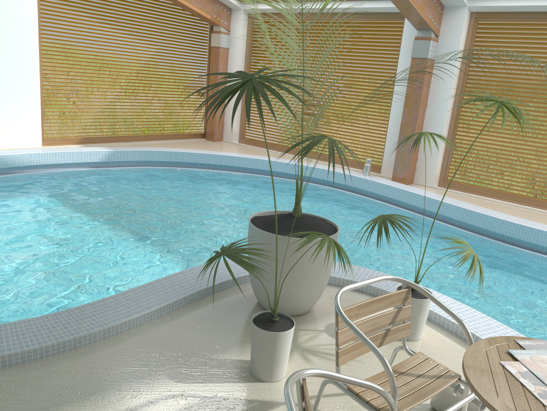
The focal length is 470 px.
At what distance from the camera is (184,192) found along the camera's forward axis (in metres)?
7.55

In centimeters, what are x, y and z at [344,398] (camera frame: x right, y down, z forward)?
(39, 105, 259)

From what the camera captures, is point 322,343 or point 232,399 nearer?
point 232,399

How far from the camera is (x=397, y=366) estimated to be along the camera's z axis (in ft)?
7.55

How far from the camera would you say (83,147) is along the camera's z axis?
8667 mm

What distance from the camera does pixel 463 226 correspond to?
7.06m

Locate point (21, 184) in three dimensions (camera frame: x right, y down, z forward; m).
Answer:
(-3.79, -0.32, 7.11)

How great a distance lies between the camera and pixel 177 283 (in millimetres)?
3590

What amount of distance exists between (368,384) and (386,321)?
0.71 meters

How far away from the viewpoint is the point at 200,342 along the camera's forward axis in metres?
2.98

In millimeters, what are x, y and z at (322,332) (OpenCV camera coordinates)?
(336, 868, 3256)

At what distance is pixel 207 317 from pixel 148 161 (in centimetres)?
644

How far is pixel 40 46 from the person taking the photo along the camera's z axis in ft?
27.4

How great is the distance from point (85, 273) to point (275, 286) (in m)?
2.49

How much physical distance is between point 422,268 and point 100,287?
11.1 feet

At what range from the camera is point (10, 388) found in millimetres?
2416

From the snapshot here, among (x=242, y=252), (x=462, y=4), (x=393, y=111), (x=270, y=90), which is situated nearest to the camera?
(x=270, y=90)

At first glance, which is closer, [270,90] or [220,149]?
[270,90]

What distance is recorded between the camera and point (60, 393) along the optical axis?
241 centimetres

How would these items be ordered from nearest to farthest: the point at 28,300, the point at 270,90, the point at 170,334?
the point at 270,90 < the point at 170,334 < the point at 28,300

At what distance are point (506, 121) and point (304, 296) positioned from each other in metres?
6.41

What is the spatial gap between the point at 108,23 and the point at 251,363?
880 cm

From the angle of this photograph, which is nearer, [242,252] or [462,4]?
[242,252]
